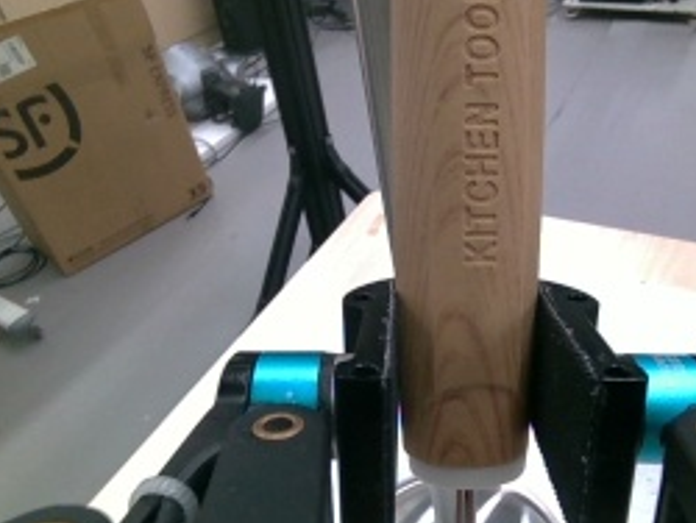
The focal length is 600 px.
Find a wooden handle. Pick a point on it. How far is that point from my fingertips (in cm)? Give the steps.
Where the fingertips would meet: pixel (461, 337), depth ≈ 11.2 cm
Wooden handle: pixel (466, 12), depth ≈ 8.7 cm
Forward = object depth − fingertip depth = 8.7 − 11.2 = -2.5 cm
Right of the fingertips ≈ -0.2 cm
Down from the fingertips ≈ -4.9 cm
Straight-line distance = √(forward² + right² + down²) = √((-2.5)² + (-0.2)² + (-4.9)²) = 5.5 cm
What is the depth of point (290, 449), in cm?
6.7
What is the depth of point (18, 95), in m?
1.42
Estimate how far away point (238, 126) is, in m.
2.25
